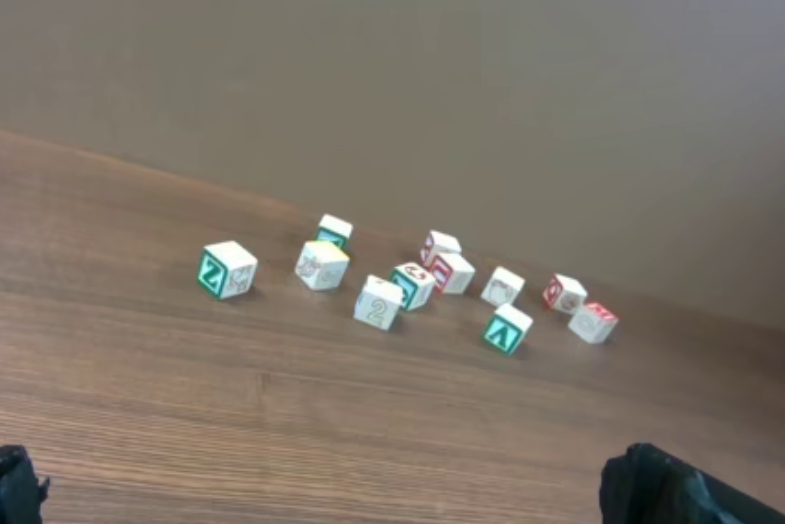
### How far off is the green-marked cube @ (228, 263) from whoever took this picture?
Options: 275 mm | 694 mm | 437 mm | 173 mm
437 mm

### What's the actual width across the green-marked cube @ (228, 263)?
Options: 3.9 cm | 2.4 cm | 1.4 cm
3.9 cm

